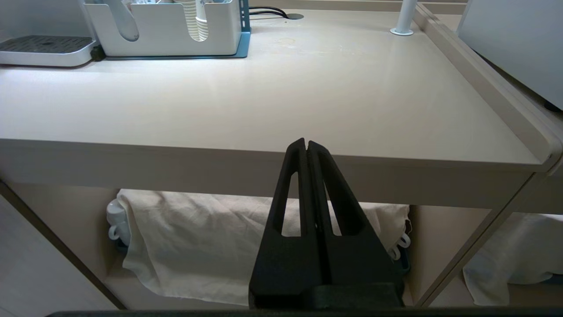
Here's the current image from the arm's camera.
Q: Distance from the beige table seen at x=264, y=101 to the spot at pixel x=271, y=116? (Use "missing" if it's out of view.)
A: ~45 mm.
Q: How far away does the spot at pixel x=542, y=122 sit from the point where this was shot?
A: ~385 mm.
